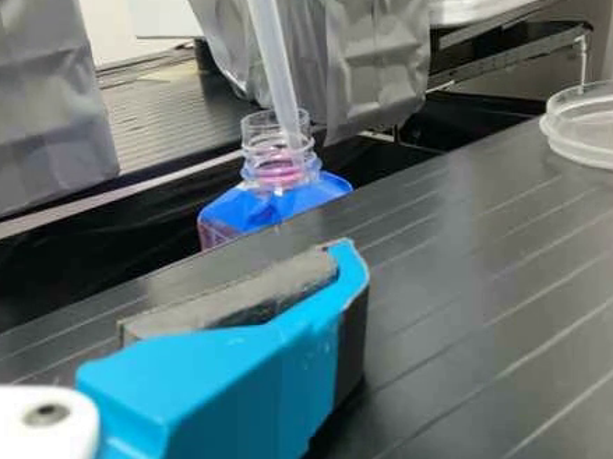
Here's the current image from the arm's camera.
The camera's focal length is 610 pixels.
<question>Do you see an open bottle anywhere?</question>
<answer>yes</answer>
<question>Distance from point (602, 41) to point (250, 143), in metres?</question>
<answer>0.550 m</answer>
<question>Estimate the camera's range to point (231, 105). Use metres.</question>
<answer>0.490 m</answer>
